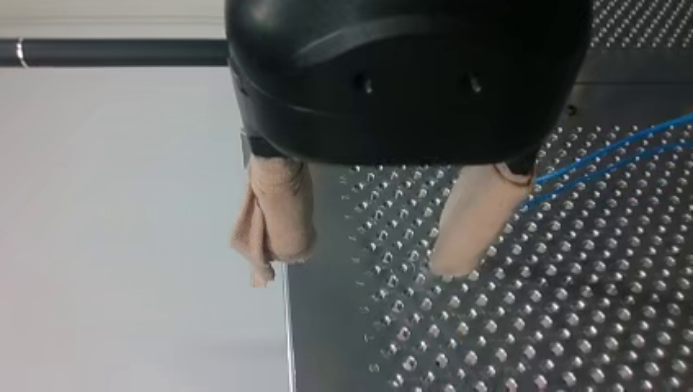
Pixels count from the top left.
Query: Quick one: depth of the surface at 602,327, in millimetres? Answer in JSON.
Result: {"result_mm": 346}
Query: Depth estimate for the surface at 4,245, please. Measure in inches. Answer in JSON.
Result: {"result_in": 29.3}
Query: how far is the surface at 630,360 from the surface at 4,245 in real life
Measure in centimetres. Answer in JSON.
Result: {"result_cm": 81.8}
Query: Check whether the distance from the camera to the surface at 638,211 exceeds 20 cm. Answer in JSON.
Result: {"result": true}
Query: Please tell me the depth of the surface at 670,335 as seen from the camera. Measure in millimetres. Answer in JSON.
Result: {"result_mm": 347}
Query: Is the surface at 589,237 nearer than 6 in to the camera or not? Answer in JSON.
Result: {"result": false}
